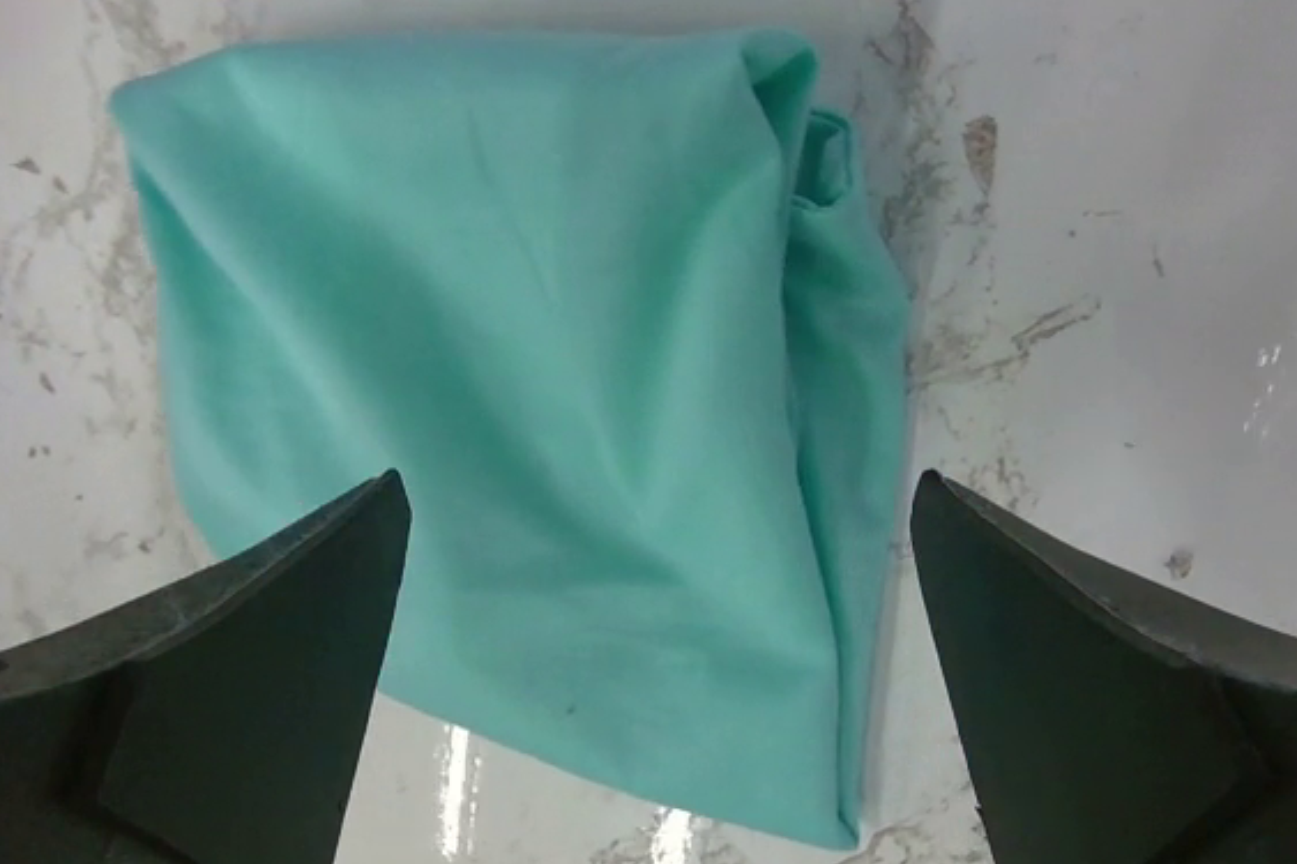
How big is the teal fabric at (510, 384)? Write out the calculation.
Actual size ≈ 18.0 cm
Edges: (508, 37), (514, 746)
Apparent size = sqrt((514 - 508)^2 + (746 - 37)^2) = 709 px
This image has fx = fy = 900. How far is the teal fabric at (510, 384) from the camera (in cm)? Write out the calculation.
Depth = focal length * actual size / apparent size = 900 * 18.0 / 709 = 22.8 cm
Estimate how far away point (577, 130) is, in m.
0.194
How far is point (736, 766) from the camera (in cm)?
22.4
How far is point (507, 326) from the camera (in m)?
0.223
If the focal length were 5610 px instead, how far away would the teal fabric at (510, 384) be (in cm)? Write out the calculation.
Depth = focal length * actual size / apparent size = 5610 * 18.0 / 709 = 142.4 cm
